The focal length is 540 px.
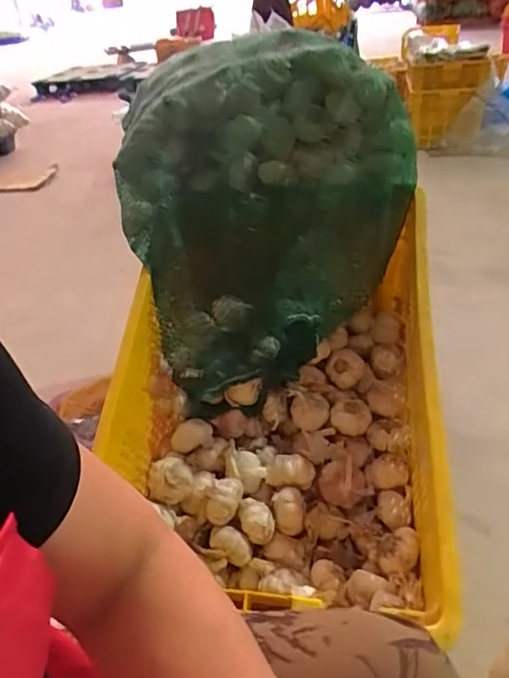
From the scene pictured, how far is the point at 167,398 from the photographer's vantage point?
2.318 ft

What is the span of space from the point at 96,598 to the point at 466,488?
3.053 feet

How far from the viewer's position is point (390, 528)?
0.643 m

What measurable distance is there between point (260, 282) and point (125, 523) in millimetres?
432

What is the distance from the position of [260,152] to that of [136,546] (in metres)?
0.511

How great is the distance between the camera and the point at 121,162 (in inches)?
29.07

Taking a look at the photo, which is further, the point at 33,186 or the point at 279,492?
the point at 33,186

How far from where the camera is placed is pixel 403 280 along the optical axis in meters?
0.842

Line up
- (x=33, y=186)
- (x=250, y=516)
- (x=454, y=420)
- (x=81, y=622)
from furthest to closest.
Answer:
(x=33, y=186) > (x=454, y=420) > (x=250, y=516) > (x=81, y=622)

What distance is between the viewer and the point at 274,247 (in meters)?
0.679

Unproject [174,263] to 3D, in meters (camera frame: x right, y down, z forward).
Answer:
(-0.108, -0.102, 0.728)

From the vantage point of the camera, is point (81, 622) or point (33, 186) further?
point (33, 186)

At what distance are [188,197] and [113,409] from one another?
299 millimetres

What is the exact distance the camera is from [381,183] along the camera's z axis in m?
0.657

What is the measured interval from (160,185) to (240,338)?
0.742 feet

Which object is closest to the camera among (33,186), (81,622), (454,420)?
(81,622)

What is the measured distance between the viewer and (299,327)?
0.664 meters

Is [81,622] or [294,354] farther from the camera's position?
[294,354]

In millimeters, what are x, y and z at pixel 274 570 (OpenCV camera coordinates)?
(23, 267, 623)

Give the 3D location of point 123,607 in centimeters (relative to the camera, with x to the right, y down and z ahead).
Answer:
(-7.6, 15.5, 31.3)

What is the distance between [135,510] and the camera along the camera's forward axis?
32.8 cm

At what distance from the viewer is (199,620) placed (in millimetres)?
306

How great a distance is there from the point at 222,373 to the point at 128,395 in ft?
0.419
